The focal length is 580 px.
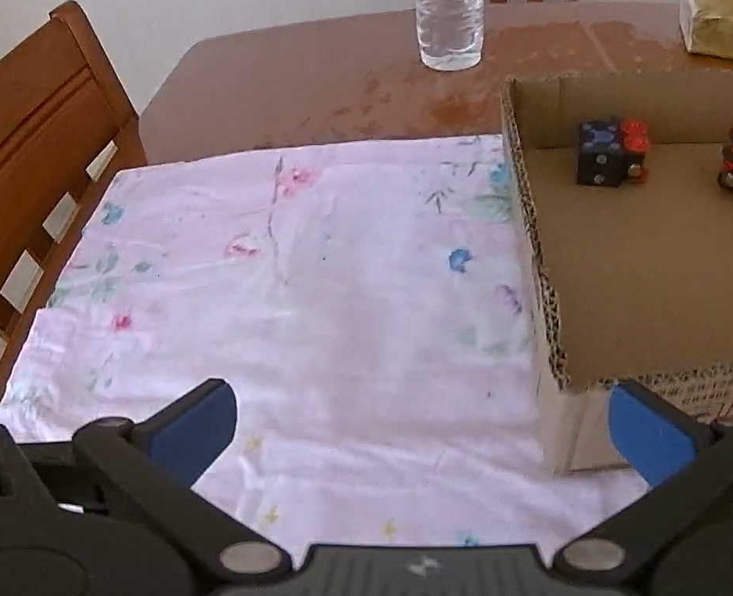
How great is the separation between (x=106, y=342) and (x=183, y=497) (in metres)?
0.30

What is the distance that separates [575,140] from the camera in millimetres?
385

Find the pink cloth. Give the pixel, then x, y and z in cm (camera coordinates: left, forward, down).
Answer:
(289, 286), at (4.7, 35.4, -0.7)

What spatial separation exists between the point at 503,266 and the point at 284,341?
135 mm

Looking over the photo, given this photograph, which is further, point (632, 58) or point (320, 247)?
point (632, 58)

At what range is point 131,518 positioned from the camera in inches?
3.04

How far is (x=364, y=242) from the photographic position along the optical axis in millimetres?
371

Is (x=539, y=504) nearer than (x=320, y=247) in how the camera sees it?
Yes

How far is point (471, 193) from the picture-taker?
391 millimetres

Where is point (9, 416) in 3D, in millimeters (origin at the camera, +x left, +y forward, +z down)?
(226, 313, 78)

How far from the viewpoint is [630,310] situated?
28.9 cm

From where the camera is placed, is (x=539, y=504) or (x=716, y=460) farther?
(x=539, y=504)

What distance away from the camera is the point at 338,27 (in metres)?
0.63

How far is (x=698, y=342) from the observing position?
267 mm

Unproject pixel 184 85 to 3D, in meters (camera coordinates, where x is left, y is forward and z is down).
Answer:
(0.205, 0.592, -0.229)

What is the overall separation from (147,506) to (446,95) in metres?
0.47

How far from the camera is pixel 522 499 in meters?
0.25

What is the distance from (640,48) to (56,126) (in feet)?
1.96
